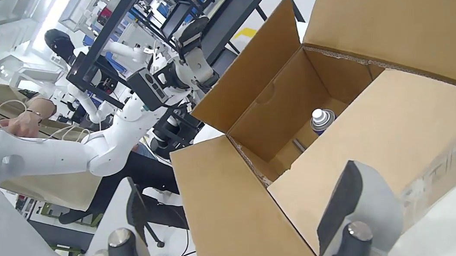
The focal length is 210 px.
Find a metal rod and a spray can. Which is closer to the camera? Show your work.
Metal rod: at (299, 143), depth ≈ 48.9 cm
Spray can: at (322, 120), depth ≈ 35.2 cm
Comparison: 35.2 < 48.9
Closer to the camera: spray can
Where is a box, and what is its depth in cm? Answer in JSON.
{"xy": [405, 4], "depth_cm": 22.8}
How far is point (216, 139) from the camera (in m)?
0.429
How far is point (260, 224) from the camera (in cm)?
25.9
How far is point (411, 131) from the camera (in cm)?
21.1
